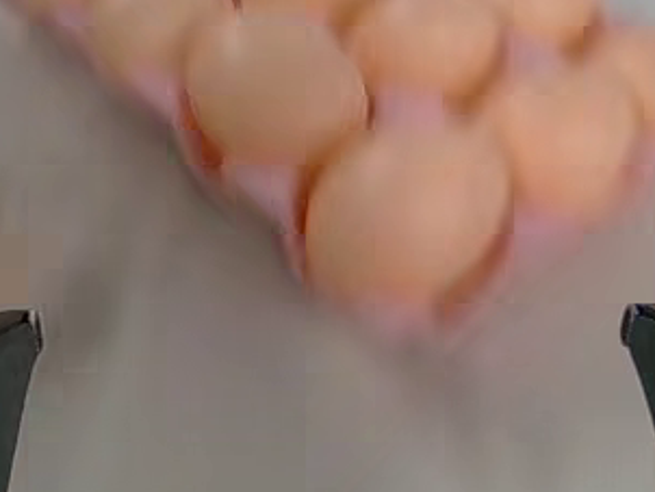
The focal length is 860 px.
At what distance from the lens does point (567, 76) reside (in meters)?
0.207

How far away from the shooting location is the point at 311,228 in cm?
19.6

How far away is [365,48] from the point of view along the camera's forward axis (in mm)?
226

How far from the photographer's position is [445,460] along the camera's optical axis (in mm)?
176

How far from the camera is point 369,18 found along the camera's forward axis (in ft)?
0.755

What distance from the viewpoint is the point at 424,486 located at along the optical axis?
0.566 ft

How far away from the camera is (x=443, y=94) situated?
220 millimetres

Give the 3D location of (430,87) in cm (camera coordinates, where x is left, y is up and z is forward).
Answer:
(-2.6, 4.0, 22.0)

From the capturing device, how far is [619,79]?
0.212 m

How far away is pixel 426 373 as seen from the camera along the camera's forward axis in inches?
7.49
